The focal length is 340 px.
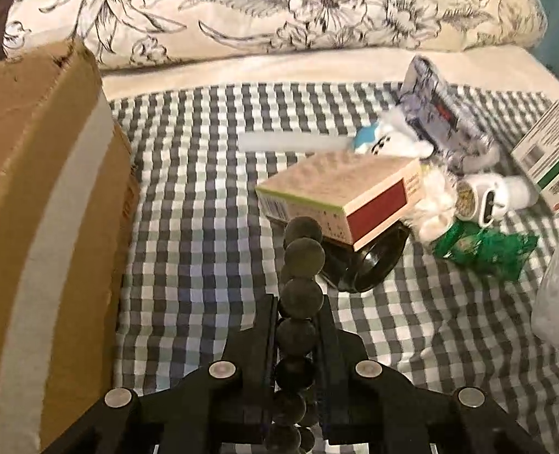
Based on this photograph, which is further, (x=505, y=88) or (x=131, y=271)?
(x=505, y=88)

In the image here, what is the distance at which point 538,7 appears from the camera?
1.431 ft

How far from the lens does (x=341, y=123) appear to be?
0.342m

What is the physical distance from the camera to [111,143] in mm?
213

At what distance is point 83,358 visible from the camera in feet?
0.494

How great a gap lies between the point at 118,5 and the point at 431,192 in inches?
16.34

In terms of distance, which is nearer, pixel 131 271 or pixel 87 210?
pixel 87 210

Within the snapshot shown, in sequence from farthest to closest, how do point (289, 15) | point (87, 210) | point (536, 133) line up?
point (289, 15)
point (536, 133)
point (87, 210)

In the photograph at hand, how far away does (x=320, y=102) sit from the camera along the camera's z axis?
36.2 centimetres

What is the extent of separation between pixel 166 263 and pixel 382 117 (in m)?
0.260

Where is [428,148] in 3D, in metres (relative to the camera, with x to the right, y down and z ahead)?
(0.120, -0.063, 0.250)

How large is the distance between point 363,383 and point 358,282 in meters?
0.158

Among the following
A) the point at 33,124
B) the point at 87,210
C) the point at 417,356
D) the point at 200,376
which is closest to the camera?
the point at 200,376

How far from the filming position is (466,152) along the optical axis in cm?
26.6

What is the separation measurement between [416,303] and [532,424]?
14.4 centimetres

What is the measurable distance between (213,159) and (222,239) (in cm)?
8.9

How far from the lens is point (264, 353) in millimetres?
88

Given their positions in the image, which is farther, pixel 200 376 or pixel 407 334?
pixel 407 334

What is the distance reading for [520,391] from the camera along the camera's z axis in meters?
0.186

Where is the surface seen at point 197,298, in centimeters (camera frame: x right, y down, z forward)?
(-6.0, 5.3, 24.1)

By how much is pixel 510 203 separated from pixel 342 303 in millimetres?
182

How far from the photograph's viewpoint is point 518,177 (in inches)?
10.41

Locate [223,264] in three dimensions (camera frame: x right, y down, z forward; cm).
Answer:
(-4.3, 2.9, 25.6)
